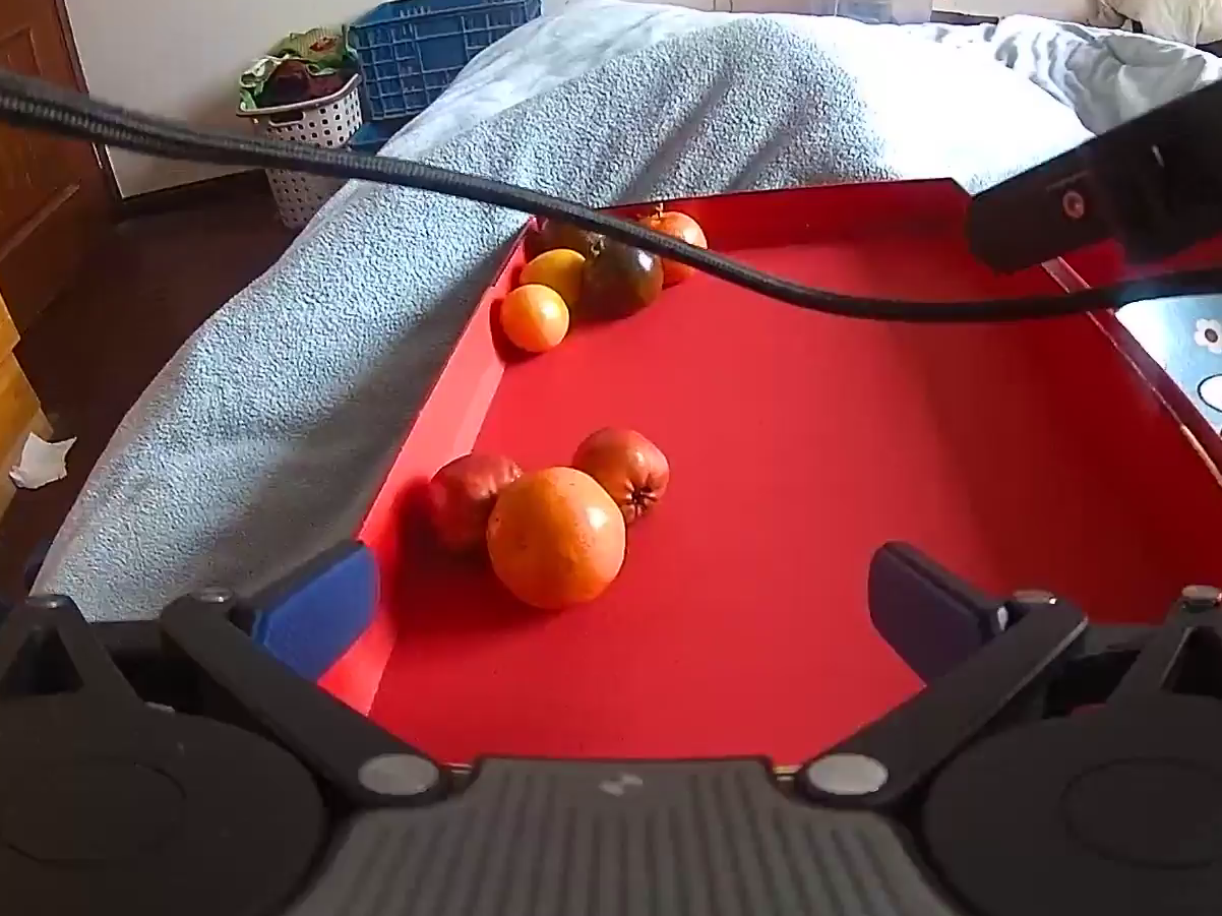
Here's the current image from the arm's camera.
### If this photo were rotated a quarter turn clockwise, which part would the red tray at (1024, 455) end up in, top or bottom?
bottom

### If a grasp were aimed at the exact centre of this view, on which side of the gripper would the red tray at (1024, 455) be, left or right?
right

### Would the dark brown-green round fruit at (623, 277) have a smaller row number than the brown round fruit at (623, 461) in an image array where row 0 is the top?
yes

